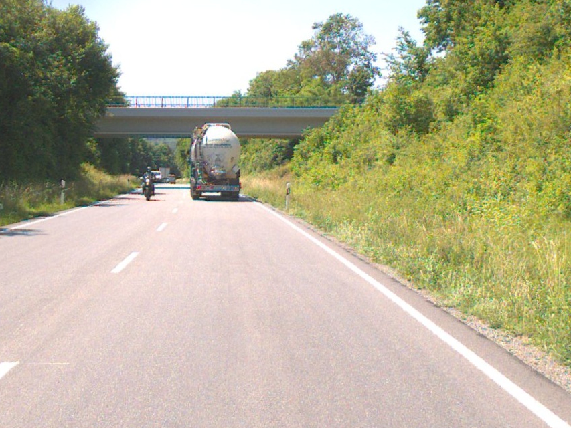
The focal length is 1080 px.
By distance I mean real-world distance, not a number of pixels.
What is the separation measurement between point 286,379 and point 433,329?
3.11m

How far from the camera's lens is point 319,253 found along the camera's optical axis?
67.6 ft

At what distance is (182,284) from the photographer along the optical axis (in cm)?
1456

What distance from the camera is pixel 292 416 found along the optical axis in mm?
6794

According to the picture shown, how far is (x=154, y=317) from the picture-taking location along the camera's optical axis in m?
11.3

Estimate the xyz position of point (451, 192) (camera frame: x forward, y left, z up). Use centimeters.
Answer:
(3382, -516, 62)

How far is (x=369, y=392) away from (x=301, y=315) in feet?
12.6

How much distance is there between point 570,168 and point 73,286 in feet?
45.5

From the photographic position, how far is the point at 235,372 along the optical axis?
8.37 metres

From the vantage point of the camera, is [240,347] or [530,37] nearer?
[240,347]

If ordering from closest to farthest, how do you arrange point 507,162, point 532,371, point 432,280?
point 532,371
point 432,280
point 507,162

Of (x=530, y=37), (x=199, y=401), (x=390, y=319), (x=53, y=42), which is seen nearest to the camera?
(x=199, y=401)

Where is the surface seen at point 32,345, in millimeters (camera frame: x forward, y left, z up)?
(9297, 2177, -1078)

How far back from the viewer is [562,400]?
7350 millimetres

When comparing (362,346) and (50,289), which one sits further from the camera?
(50,289)

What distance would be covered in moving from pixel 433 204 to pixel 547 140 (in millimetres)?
4280

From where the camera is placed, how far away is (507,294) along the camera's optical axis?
13.6 m

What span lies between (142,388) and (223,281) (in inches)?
294

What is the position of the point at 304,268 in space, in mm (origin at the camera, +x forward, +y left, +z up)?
(17296, -300, -830)

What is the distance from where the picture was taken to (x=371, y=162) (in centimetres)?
5785

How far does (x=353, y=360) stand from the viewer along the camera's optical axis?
8867 millimetres

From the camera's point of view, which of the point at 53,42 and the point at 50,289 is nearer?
the point at 50,289

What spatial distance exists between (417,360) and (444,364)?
0.36 m
